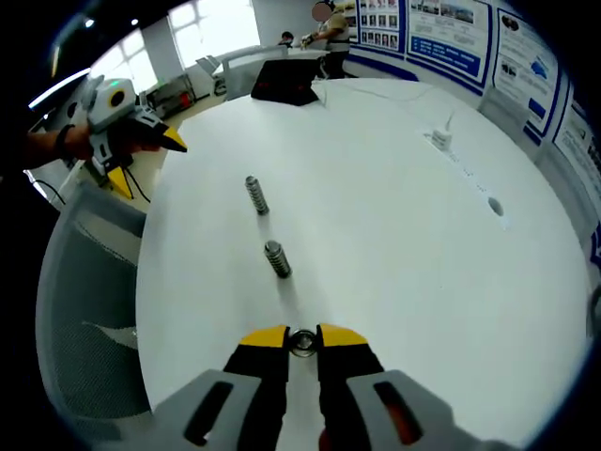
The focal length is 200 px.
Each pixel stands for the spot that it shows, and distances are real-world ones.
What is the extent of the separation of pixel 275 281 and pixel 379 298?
10.8 cm

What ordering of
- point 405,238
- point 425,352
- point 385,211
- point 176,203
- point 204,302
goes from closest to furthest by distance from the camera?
point 425,352 < point 204,302 < point 405,238 < point 385,211 < point 176,203

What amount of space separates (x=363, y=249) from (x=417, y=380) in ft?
0.51

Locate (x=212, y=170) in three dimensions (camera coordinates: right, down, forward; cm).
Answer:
(-16.4, -11.2, 31.6)

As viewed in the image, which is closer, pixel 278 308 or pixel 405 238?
pixel 278 308

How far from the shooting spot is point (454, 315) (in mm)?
155

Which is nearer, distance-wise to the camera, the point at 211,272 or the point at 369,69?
the point at 211,272

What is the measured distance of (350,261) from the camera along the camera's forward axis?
20.4 centimetres

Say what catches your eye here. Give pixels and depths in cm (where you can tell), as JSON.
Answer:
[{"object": "white table", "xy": [394, 215], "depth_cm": 23.0}, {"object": "small silvery metal pin", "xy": [302, 345]}]

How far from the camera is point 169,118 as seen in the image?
284.3cm

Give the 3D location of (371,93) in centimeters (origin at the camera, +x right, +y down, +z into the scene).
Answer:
(21.1, -43.4, 47.9)

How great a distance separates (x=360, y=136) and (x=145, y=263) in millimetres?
427

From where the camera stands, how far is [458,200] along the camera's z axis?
23.4 centimetres

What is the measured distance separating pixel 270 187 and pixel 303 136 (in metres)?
0.14

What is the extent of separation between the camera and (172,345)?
0.16 metres

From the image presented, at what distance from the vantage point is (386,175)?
0.27 meters

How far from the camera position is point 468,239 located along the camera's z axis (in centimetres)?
19.9

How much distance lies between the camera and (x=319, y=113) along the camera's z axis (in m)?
0.40
